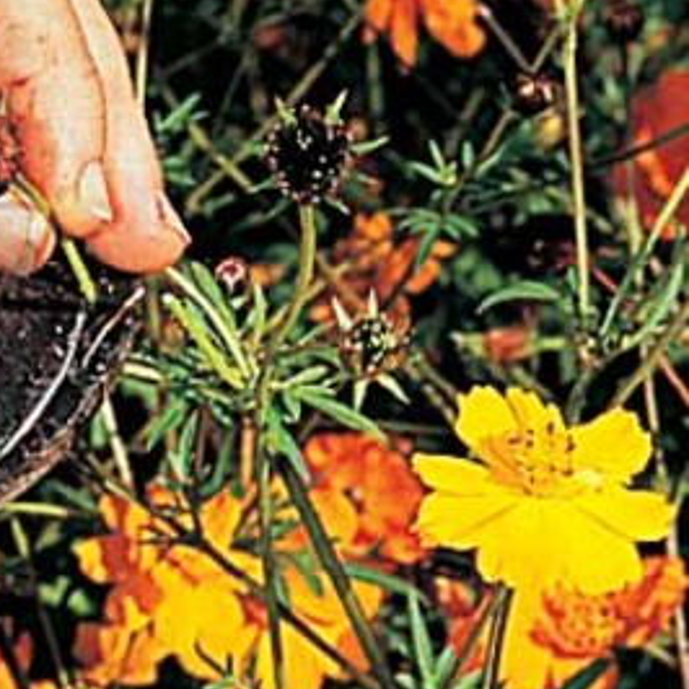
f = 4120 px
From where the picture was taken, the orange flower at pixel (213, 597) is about 65.6 centimeters away.
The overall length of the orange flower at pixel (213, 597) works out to 4.7 centimeters.
